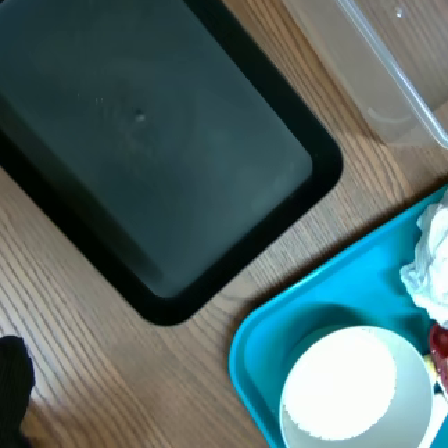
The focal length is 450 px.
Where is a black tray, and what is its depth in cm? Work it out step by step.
Position in the image: (171, 215)
Edge pixels: (24, 188), (220, 4)
Size in pixels = √((220 - 24)² + (188 - 4)²) = 269 px
True size ≈ 20.4 cm
Distance from the camera = focal length · true size / size in pixels = 450 · 20.4 / 269 = 34.1 cm
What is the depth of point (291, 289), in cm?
35.8
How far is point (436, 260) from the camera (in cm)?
33.0
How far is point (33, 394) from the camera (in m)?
0.338
